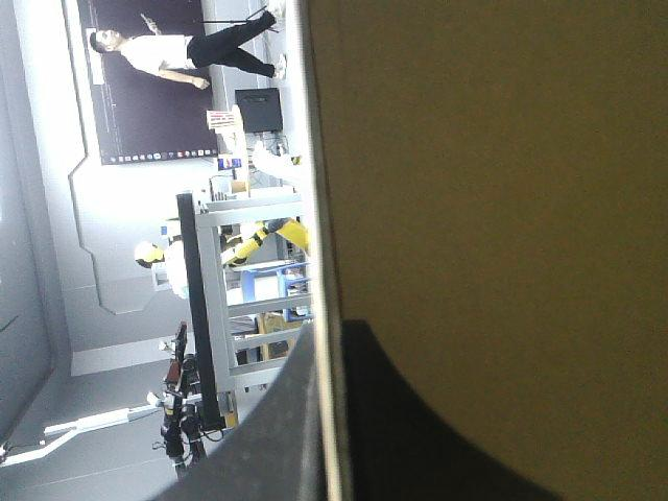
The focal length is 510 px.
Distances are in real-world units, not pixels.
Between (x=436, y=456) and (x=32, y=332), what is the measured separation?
215.28 inches

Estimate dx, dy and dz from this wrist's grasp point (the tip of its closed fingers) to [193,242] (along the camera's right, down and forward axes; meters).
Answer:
(-0.470, 0.032, 1.656)

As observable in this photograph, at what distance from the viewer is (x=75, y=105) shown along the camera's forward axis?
4808mm

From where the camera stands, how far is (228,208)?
1.865 m

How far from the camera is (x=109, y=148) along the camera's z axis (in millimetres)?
4919

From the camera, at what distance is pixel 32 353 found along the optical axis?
468.4 centimetres

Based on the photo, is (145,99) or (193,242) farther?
(145,99)

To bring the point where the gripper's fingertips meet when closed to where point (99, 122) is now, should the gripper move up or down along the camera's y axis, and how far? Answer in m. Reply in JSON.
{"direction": "up", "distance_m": 0.982}

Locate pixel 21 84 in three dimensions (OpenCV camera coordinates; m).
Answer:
(-2.748, -1.253, 4.650)

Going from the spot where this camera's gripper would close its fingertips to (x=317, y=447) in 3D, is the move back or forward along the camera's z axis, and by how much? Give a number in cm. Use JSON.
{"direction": "back", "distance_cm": 4.8}

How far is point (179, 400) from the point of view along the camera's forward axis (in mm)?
1824

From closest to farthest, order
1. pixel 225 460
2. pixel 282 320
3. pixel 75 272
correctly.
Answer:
pixel 225 460 < pixel 282 320 < pixel 75 272

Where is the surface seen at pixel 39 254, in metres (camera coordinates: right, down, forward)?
(-2.732, 0.281, 4.902)

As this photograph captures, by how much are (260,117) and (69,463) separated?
3.341 meters

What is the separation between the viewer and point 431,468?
64 millimetres

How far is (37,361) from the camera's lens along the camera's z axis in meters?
4.767

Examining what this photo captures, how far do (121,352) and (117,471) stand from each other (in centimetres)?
188.5

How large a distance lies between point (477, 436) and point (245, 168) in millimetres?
3531

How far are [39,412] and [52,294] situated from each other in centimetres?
107.8

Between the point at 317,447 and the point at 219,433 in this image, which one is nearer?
the point at 317,447

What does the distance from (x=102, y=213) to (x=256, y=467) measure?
5.438 m

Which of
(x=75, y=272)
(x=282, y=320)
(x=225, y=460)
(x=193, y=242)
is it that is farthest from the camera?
(x=75, y=272)

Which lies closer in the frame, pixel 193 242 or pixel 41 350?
pixel 193 242

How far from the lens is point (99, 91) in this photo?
4799mm

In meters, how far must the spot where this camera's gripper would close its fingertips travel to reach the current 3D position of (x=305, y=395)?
0.035

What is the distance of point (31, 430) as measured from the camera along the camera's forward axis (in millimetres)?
4292

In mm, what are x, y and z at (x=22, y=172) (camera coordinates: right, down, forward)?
(-2780, -468, 4719)
